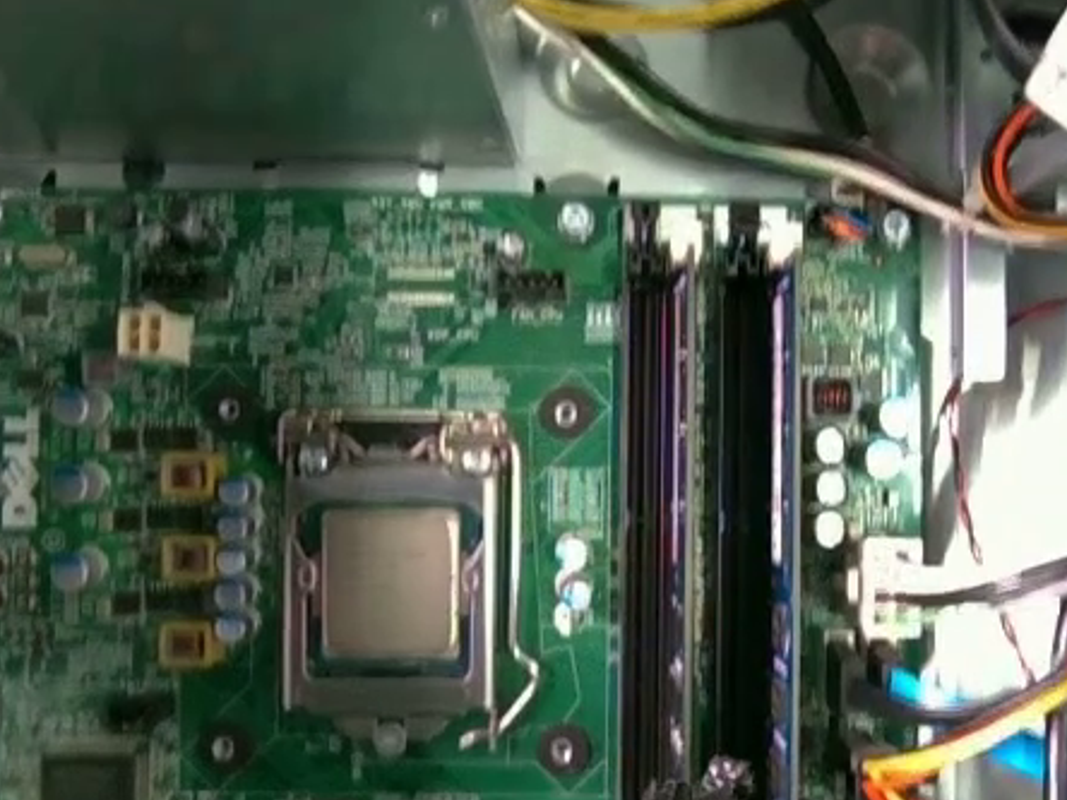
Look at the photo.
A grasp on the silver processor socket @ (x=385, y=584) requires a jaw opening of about 30 millimeters.
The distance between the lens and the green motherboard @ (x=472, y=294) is 214 millimeters.
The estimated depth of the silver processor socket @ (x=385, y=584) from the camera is 206 millimeters.
